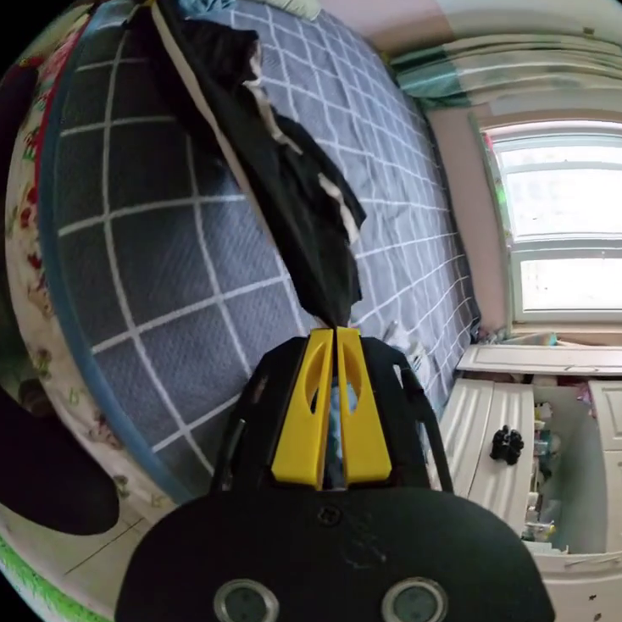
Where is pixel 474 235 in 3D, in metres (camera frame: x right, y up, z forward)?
(1.081, 0.540, 1.310)

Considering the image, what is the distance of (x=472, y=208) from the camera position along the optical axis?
1.258 meters

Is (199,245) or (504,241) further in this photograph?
(504,241)

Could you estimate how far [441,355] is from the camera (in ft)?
3.553

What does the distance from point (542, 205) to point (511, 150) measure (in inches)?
19.77

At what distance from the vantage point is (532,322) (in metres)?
1.294

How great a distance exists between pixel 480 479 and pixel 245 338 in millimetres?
924

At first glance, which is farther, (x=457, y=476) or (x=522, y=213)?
(x=522, y=213)

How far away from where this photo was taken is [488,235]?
1245 millimetres

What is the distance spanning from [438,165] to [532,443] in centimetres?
169.3

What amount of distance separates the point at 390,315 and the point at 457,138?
55.75 inches

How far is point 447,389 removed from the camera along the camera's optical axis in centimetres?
107.9

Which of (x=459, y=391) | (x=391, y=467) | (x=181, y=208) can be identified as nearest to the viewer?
(x=391, y=467)

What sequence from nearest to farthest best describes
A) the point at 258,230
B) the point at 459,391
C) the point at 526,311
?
the point at 258,230, the point at 459,391, the point at 526,311

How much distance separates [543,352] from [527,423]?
586mm

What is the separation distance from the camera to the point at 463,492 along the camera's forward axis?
1.827ft

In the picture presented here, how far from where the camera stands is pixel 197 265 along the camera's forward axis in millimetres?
358

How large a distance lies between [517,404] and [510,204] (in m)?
1.451

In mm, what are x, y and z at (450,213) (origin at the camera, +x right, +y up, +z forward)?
(906, 680, 1340)

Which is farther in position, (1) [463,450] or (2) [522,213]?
(2) [522,213]

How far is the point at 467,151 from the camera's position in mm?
1132

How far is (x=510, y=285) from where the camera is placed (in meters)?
1.266

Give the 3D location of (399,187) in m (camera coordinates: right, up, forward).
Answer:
(0.346, 0.514, 0.861)
